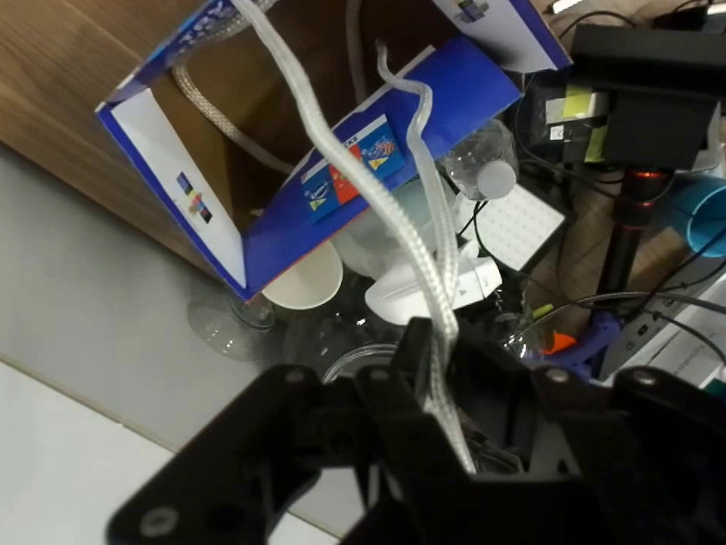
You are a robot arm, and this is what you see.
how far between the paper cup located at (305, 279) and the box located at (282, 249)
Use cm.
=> 13.7
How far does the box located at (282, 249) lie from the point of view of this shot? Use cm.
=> 40.9
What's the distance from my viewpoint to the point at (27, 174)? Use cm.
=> 59.4
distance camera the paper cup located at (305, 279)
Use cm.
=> 54.3
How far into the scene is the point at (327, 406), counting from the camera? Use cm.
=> 11.3
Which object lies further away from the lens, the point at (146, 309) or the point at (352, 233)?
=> point at (146, 309)
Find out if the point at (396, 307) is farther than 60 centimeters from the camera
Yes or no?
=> No.
